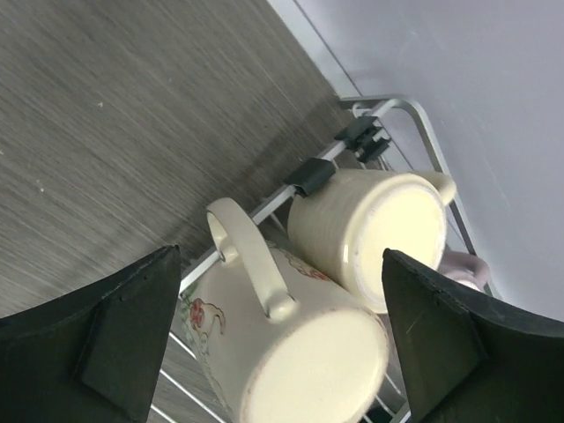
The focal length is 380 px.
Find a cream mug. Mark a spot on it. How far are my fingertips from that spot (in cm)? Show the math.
Where the fingertips would meet: pixel (280, 259), depth: about 14.9 cm
Cream mug: pixel (287, 339), depth: about 18.9 cm
Ahead = object depth - fingertip depth = 18.9 - 14.9 = 4.0 cm
Right of the fingertips: about 0.3 cm
Down from the fingertips: about 4.5 cm
Distance = sqrt(ahead^2 + right^2 + down^2) = sqrt(4.0^2 + 0.3^2 + 4.5^2) = 6.0 cm
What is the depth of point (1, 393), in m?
0.058
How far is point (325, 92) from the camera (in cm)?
36.6
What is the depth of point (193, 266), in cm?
26.3
